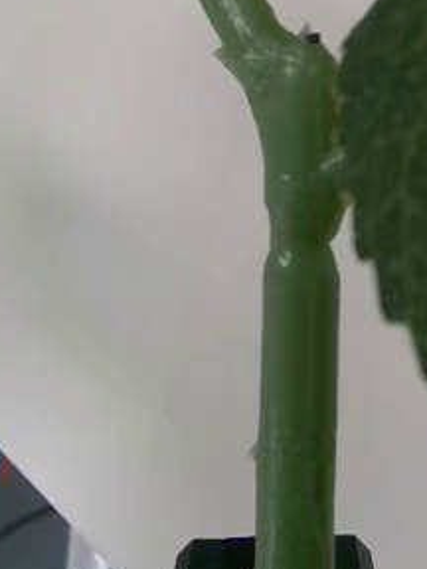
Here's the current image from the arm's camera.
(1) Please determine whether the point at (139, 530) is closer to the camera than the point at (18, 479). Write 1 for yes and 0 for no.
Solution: 1
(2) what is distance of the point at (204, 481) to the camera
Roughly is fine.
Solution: 491 millimeters or so.
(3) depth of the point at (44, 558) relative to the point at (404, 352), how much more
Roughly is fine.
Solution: By about 1644 millimeters.
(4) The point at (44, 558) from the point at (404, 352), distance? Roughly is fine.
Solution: That's roughly 1829 millimeters.
